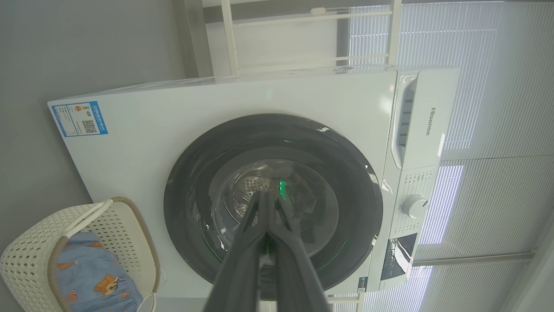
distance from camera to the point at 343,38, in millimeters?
Roughly 1253 millimeters.
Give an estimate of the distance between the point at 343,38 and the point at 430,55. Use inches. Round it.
My estimate is 20 inches.
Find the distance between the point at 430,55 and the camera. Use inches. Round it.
It's roughly 50 inches from the lens.
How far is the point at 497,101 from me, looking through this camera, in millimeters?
It's 1317 millimeters away.
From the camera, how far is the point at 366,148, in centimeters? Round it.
47 centimeters.
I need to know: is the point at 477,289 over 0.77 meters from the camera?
yes
